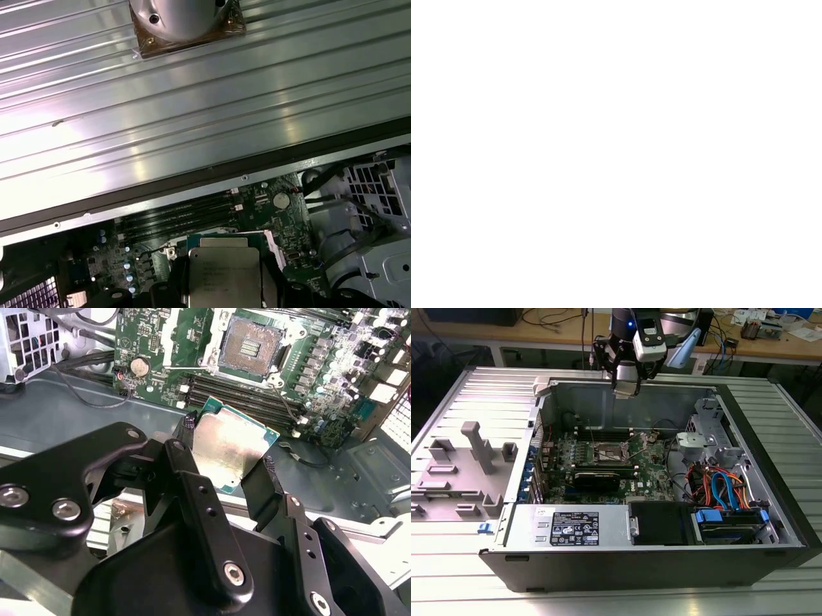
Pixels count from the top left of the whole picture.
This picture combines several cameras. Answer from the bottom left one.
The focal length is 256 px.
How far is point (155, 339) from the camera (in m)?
0.27
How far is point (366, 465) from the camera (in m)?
0.26
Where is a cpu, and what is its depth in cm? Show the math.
Pixel: (228, 452)
Edges: (194, 430), (254, 464)
Size in the image = √((254 - 194)² + (464 - 430)²) = 69 px
True size ≈ 4.2 cm
Distance from the camera = focal length · true size / size in the image = 256 · 4.2 / 69 = 15.6 cm
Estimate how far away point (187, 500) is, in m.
0.08
